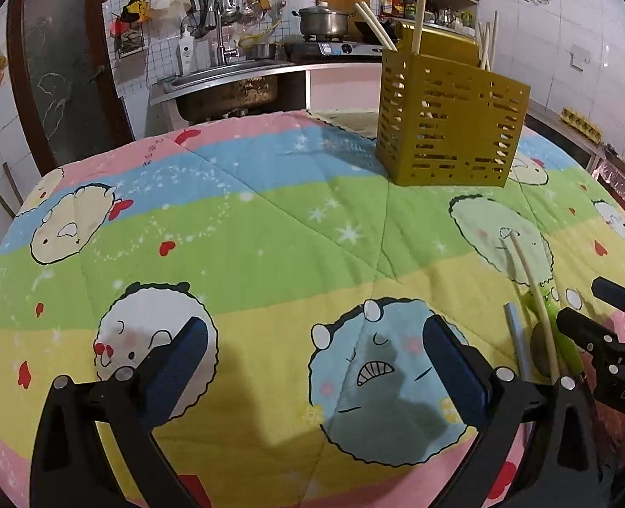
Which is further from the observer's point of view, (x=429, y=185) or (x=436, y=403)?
(x=429, y=185)

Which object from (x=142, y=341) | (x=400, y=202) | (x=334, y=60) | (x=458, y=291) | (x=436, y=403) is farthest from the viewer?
(x=334, y=60)

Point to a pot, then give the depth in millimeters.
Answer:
(322, 20), 874 millimeters

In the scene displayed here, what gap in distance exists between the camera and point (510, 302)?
0.474 feet

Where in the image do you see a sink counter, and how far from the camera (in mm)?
(237, 72), 758 mm

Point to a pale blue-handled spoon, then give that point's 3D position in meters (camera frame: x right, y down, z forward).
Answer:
(516, 337), at (0.131, 0.055, 0.126)

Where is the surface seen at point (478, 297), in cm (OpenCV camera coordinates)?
(11.0, 3.0, 14.9)

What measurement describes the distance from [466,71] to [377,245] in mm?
174

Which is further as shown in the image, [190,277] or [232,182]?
[232,182]

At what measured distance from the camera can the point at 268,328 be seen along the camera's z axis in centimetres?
14.2

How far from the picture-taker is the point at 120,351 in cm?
12.4

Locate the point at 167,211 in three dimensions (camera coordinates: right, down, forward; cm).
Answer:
(-13.1, -3.8, 21.0)

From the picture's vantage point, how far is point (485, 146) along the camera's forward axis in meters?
0.209

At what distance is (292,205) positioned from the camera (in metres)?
0.212

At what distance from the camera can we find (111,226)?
198mm

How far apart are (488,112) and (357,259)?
19.3 cm

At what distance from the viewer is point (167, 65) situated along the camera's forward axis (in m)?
0.940

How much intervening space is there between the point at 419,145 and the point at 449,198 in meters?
0.057

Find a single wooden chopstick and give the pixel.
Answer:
[542,310]

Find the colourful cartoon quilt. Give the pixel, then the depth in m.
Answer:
[270, 229], 0.194 m

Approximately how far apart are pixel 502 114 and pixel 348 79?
107.8cm

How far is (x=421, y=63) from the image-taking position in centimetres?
15.4

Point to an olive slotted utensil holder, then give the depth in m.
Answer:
(449, 118), 0.189 m
